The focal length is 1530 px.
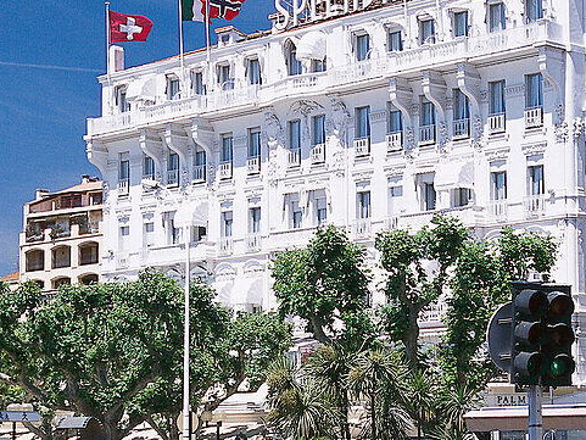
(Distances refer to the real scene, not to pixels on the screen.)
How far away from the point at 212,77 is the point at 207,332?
67.4ft

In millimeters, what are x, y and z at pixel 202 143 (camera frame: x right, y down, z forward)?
(-4465, -3802, 76809)

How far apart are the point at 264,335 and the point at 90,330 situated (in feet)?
22.2

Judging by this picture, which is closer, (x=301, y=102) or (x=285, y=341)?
(x=285, y=341)

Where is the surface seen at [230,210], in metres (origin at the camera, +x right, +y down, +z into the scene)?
(-3.03, -0.47, 75.30)

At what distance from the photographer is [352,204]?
69.3 meters

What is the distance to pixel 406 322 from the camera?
180 ft

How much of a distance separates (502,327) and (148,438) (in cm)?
5093

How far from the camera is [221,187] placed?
249 feet

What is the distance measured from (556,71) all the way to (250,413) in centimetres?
1944

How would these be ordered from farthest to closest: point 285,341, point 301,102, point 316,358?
point 301,102 > point 285,341 > point 316,358

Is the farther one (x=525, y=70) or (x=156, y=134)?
(x=156, y=134)

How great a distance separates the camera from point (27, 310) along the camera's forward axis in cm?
6086

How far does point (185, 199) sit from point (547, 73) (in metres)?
21.9

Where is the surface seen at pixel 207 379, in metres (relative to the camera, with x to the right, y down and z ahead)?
(-3.36, 6.29, 60.37)

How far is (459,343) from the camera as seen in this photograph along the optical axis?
2115 inches

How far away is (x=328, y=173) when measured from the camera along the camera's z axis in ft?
231

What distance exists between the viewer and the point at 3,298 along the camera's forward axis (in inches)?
2372

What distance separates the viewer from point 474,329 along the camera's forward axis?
176 feet

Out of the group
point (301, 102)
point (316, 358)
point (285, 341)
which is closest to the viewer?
point (316, 358)

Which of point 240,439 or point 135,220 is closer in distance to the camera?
point 240,439

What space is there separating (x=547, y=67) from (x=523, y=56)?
56.1 inches

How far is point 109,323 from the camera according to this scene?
6021cm
